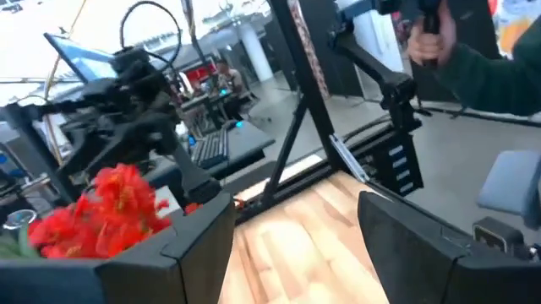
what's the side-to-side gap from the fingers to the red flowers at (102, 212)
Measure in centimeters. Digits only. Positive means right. -16.3
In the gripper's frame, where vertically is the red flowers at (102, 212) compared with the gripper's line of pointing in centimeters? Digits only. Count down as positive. 7.7
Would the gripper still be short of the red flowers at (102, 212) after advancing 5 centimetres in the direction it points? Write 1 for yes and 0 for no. 1
